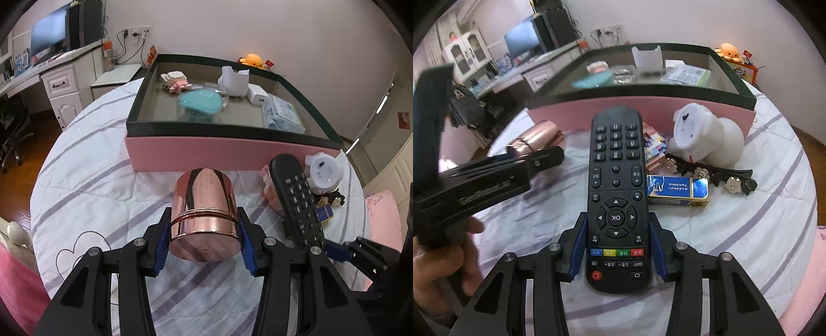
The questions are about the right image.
**Is the black flowered hair clip at (717, 176) nearer the camera than the cup at (537, 136), or is it the reverse?**
The black flowered hair clip.

**What's the actual width across the black remote control at (617, 196)?**
~1.7 inches.

**distance from camera to the white toy at (707, 137)?**
~3.8 inches.

**What is the distance between the camera and the black remote control at (617, 196)?**
~4.3 inches.

